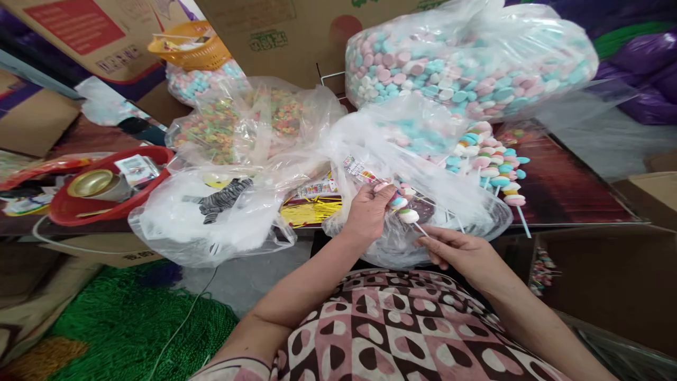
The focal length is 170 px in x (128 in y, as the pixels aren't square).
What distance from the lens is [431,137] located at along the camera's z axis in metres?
0.335

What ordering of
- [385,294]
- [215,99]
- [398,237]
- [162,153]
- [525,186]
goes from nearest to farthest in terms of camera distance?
[385,294] < [398,237] < [525,186] < [162,153] < [215,99]

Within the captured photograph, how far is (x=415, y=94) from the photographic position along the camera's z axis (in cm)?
35.7

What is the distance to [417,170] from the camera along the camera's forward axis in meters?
0.308

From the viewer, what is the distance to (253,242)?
0.323 meters

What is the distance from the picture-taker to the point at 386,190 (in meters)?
0.259

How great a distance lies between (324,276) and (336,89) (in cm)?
72.7

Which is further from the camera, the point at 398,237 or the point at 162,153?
the point at 162,153

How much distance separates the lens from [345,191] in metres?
0.337

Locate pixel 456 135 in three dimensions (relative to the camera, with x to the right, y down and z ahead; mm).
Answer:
(198, -121, 272)

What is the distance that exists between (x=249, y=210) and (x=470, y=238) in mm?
376

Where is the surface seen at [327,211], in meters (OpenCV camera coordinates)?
(-0.020, 0.062, 0.368)

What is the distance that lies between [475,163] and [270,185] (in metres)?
0.420

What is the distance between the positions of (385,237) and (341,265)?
0.351 ft

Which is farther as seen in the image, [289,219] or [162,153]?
[162,153]

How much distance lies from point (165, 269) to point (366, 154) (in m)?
1.484

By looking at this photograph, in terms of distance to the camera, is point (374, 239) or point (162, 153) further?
point (162, 153)

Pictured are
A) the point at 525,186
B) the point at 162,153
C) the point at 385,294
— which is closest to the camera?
the point at 385,294

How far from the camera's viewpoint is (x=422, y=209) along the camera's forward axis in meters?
0.338

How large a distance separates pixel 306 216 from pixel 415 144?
0.306m

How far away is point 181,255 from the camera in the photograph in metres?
0.307

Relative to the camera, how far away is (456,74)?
31.8 cm

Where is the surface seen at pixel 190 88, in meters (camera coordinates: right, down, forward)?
(-0.466, -0.433, 0.528)
